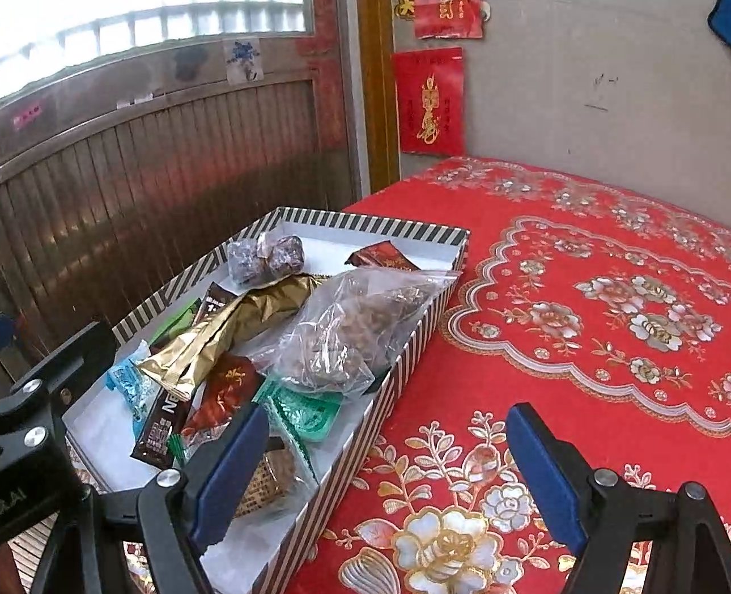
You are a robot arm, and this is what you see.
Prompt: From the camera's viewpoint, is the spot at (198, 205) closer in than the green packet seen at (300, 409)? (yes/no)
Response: No

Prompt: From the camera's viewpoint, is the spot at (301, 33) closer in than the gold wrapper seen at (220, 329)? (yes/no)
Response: No

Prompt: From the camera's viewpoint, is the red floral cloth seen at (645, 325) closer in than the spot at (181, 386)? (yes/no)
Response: No

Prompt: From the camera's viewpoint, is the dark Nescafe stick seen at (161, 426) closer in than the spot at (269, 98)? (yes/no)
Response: Yes

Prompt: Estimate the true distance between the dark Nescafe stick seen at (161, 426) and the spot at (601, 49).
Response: About 33.2 inches, straight-line.

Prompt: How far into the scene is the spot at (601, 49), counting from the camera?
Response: Maybe 16.9 inches.

